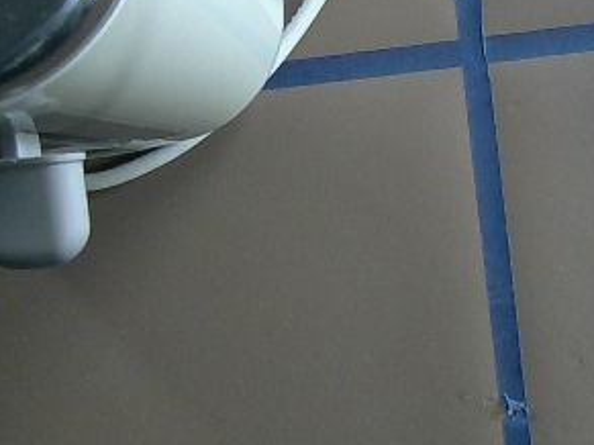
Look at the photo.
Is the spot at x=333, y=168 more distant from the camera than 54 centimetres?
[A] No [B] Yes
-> A
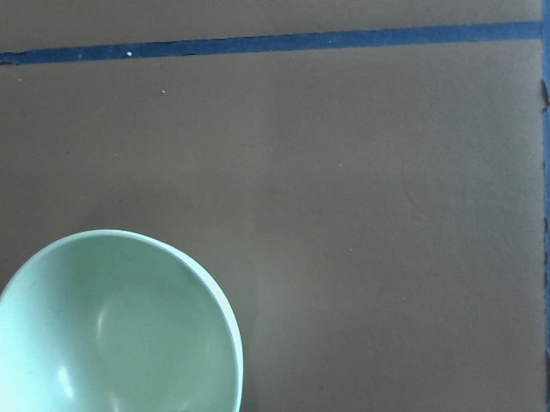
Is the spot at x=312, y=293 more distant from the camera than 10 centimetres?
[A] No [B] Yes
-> B
